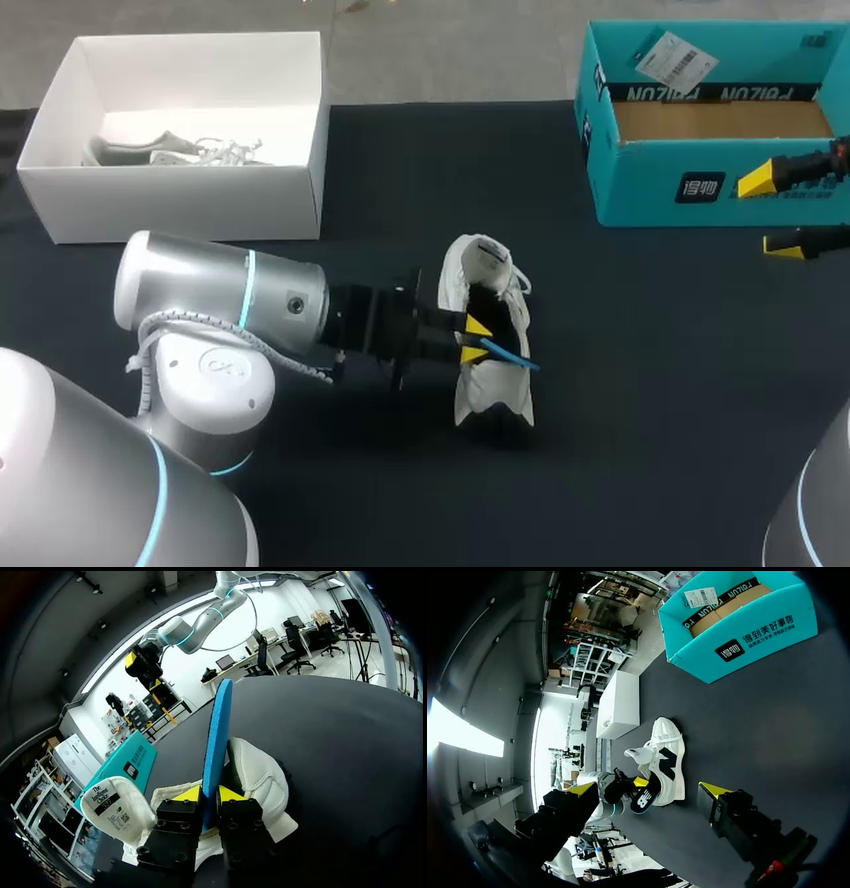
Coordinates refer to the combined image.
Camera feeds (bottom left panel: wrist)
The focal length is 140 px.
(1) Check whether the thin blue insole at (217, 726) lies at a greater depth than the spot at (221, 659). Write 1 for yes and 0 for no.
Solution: 0
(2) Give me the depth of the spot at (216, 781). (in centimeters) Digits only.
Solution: 10.9
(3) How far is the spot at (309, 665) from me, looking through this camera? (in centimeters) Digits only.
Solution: 204.0
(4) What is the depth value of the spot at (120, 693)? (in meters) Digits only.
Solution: 2.767
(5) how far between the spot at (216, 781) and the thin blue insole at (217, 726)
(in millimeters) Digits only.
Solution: 44
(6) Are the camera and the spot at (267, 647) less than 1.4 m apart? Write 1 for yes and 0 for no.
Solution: 0
